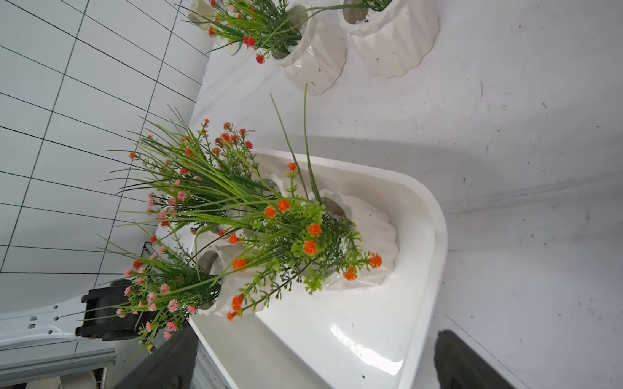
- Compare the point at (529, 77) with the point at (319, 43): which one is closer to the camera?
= point at (529, 77)
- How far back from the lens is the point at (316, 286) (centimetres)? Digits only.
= 15.7
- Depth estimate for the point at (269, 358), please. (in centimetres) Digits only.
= 31.7
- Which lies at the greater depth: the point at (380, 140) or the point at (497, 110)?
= point at (380, 140)
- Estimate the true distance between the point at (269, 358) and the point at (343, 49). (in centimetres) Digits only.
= 40.5
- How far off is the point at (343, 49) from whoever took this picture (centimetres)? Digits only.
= 37.4
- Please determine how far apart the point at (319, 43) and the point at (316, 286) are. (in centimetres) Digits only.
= 30.2
